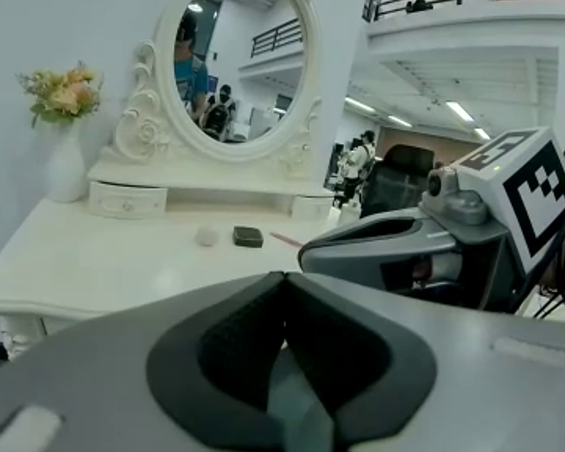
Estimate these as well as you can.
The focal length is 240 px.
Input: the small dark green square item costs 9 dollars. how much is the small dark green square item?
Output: 9 dollars
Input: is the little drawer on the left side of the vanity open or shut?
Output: shut
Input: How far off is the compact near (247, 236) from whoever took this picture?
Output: 54.6 cm.
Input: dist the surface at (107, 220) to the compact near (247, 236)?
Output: 31.4 cm.
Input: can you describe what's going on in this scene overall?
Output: a gripper is facing a cream dressing table with a vase of flowers and a few small items on top, and a second gripper with a black and white marker block is on the right. behind it is a big white indoor space with an upper level, railings and bright ceiling lights, and some people show up in the reflection.
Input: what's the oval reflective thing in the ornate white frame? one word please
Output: mirror
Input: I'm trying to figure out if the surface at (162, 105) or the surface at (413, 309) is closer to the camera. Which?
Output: The surface at (413, 309).
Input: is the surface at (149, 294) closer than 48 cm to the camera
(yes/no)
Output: Yes.
